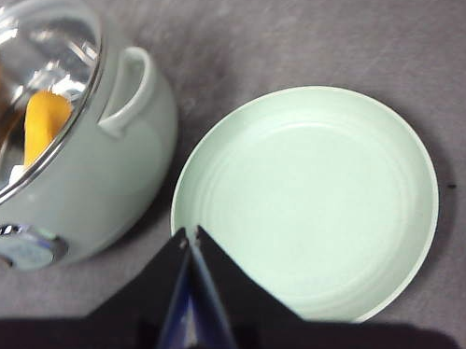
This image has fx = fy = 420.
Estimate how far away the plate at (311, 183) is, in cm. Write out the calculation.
Real size ≈ 19.2 cm
Edge pixels: (214, 127), (422, 261)
Apparent size = √((422 − 214)² + (261 − 127)²) = 247 px
Depth = focal length × real size ÷ apparent size = 420 × 19.2 ÷ 247 = 32.6 cm
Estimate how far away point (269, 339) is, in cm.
5.5
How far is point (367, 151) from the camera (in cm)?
32.4
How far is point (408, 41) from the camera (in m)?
0.359
